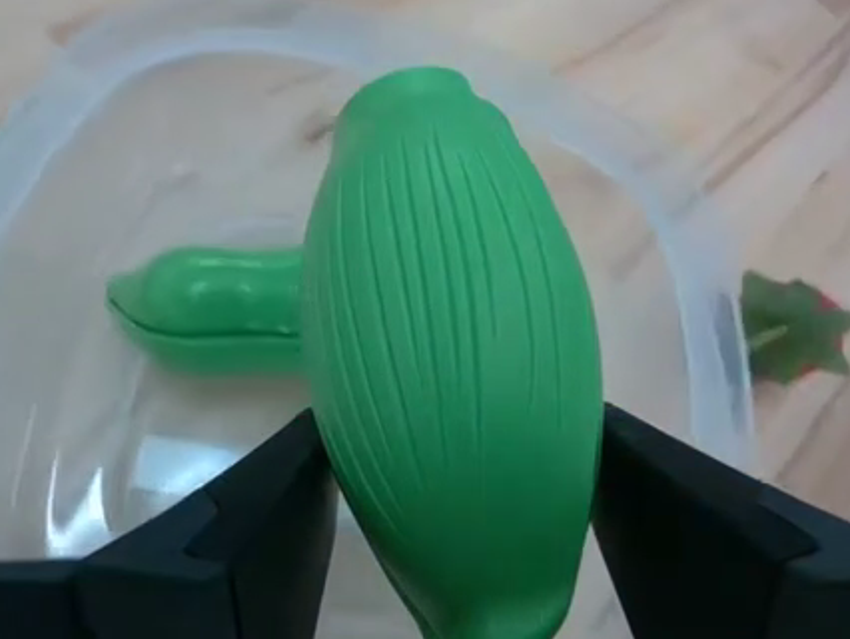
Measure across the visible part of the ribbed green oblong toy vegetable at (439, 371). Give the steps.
Real span: about 3.7 cm
Edge pixels: (314, 393), (597, 345)
Apparent span = sqrt((597 - 314)^2 + (393 - 345)^2) = 287 px
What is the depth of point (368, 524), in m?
0.081
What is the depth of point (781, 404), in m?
0.210
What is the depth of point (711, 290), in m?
0.222
